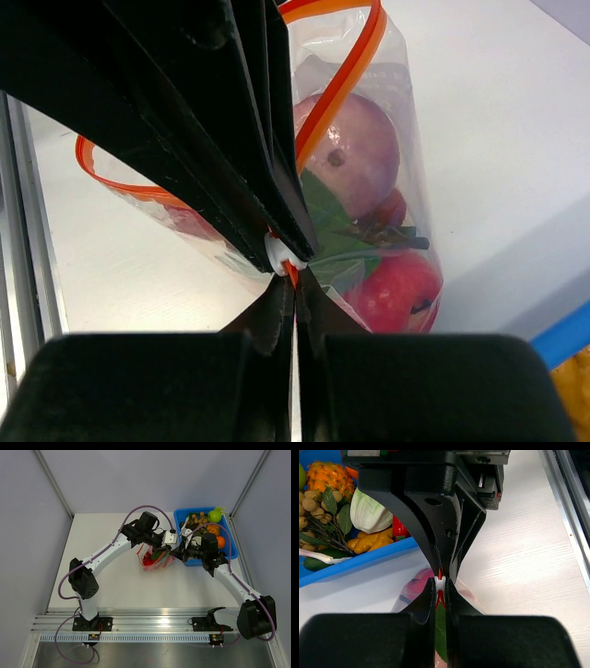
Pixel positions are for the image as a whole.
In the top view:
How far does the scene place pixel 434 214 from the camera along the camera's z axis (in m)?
0.379

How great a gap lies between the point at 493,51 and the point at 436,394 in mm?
560

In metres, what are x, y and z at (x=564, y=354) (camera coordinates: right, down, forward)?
(0.150, 0.073, 0.202)

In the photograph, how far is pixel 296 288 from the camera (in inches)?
4.49

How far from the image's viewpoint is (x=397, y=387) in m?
0.031

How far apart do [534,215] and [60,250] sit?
506 millimetres

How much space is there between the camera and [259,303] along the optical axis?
100 millimetres

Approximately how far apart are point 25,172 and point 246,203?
1.533 feet

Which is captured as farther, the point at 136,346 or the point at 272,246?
the point at 272,246

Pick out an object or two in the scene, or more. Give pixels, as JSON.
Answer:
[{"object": "zipper", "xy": [343, 75]}, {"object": "green leaf", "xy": [322, 207]}, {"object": "reddish-purple round fruit", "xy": [355, 156]}, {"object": "red fruit", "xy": [396, 290]}]

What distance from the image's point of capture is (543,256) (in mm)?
351

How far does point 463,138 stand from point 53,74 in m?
0.431

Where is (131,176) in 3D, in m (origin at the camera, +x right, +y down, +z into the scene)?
(-0.197, -0.056, 0.424)

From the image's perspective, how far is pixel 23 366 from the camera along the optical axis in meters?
0.338

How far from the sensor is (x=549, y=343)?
20.5 centimetres

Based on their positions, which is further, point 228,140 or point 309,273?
point 309,273

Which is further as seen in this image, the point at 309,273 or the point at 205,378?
the point at 309,273

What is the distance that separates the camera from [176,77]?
69 mm
